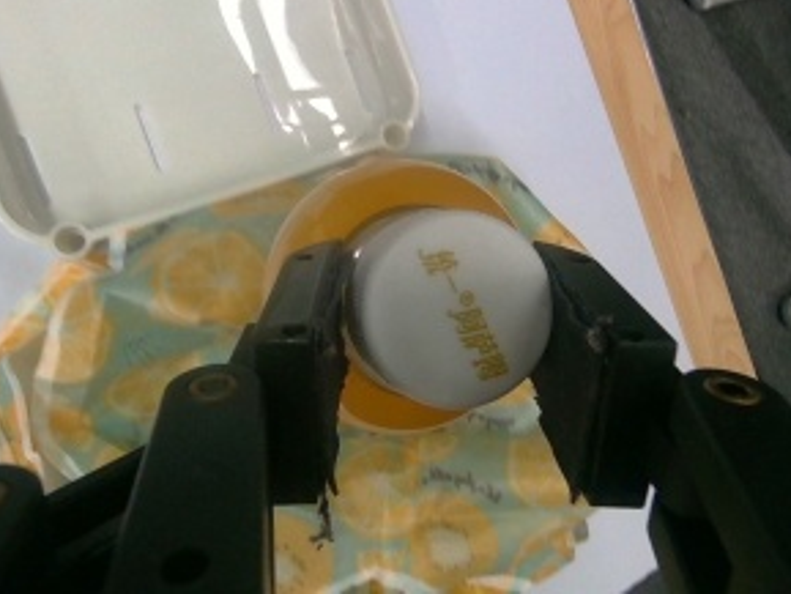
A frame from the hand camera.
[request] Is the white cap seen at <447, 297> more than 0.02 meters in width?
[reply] Yes.
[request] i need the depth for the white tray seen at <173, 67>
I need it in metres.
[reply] 0.303
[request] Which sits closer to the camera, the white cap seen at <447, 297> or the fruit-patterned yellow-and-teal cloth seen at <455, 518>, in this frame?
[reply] white cap
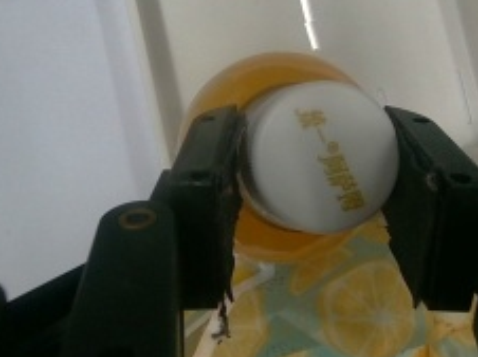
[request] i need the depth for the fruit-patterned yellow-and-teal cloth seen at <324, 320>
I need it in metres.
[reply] 0.188
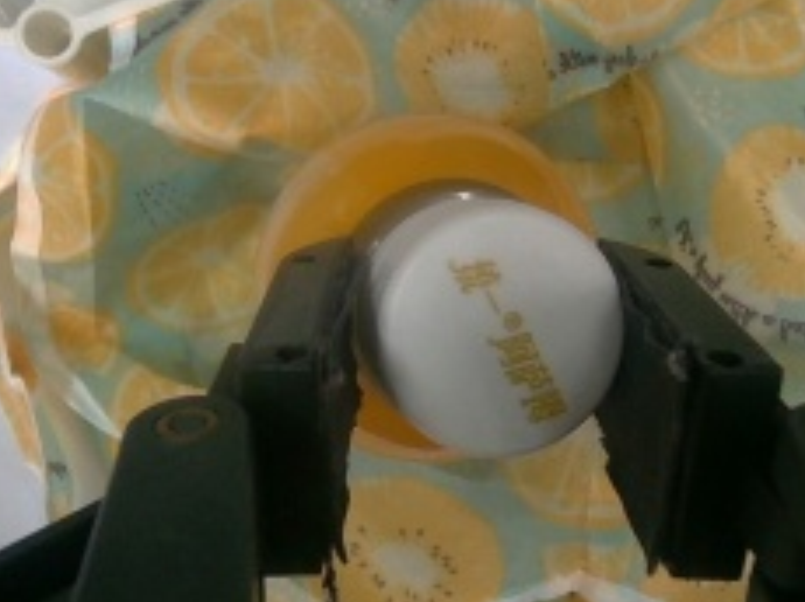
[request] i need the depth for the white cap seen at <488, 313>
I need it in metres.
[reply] 0.090
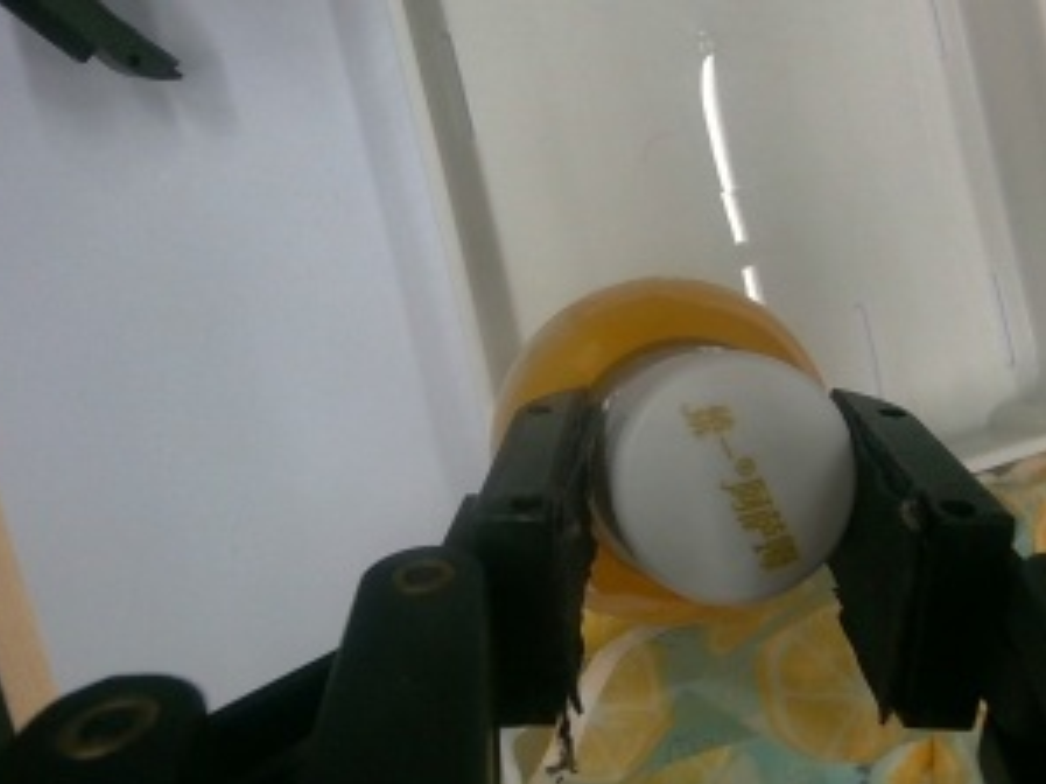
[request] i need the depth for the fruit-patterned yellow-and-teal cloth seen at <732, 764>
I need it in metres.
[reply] 0.255
